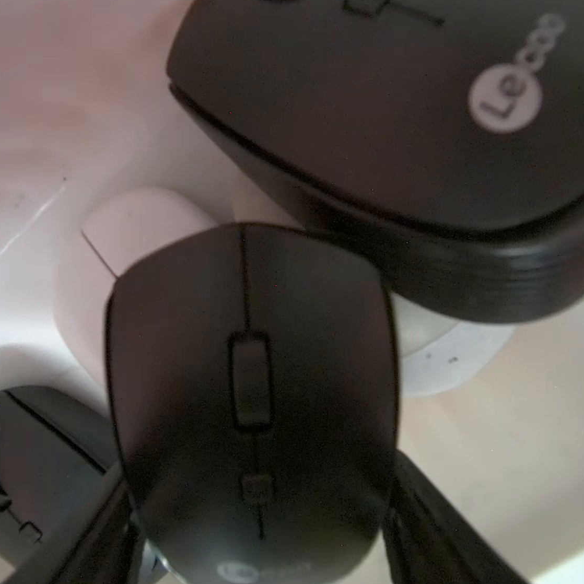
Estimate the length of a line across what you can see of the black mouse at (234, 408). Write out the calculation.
Actual size ≈ 5.7 cm
Edge pixels: (113, 415), (397, 399)
Apparent size = √((397 − 113)² + (415 − 399)²) = 284 px
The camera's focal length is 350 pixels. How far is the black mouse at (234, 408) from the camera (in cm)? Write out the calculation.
Depth = focal length × actual size ÷ apparent size = 350 × 5.7 ÷ 284 = 7.0 cm
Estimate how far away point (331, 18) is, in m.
0.06
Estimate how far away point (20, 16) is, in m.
0.09
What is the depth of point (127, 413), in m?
0.07
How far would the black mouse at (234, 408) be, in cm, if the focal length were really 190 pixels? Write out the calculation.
Depth = focal length × actual size ÷ apparent size = 190 × 5.7 ÷ 284 = 3.8 cm
